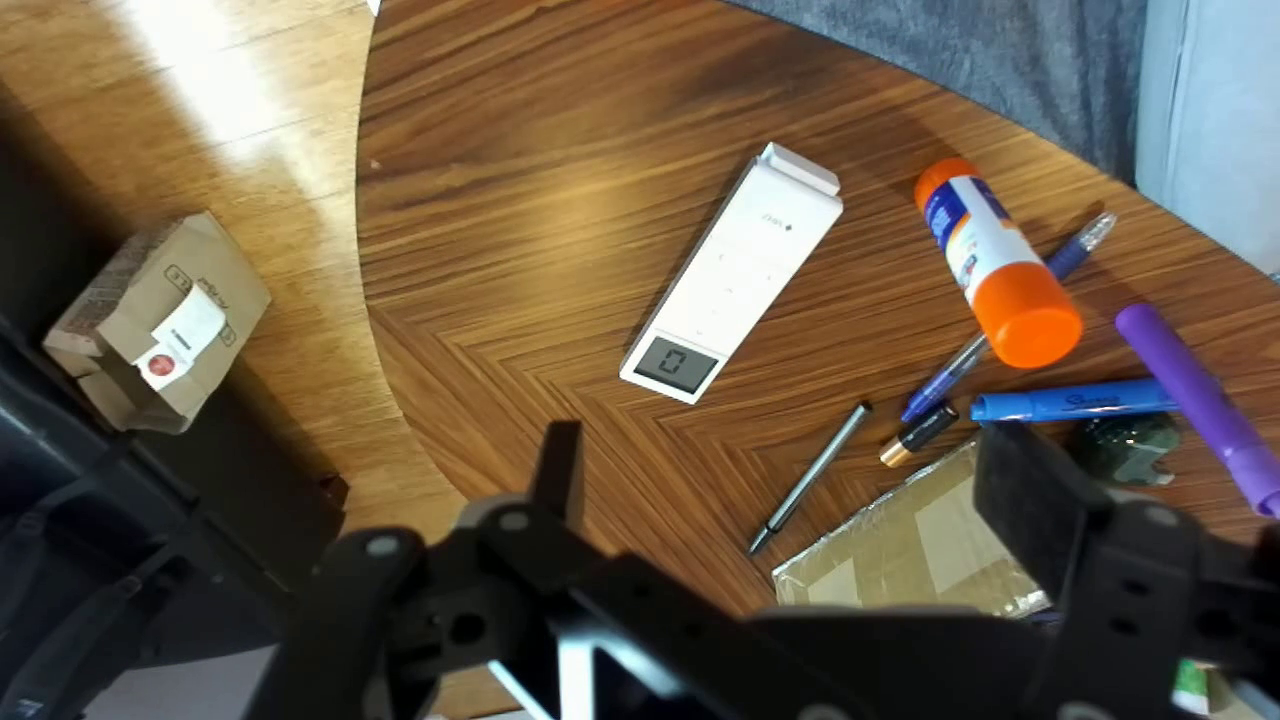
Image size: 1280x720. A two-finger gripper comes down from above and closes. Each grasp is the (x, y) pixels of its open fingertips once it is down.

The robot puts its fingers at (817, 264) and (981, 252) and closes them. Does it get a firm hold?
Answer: No

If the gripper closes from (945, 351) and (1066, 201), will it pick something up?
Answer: Yes

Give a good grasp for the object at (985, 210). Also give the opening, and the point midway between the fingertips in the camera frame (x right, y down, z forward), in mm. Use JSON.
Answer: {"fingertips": [[940, 318], [1074, 244]], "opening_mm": 49, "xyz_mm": [128, -29, 261]}

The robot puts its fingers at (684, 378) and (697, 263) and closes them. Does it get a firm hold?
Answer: No

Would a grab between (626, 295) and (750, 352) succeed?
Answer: Yes

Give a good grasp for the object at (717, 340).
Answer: [[658, 253], [779, 307]]

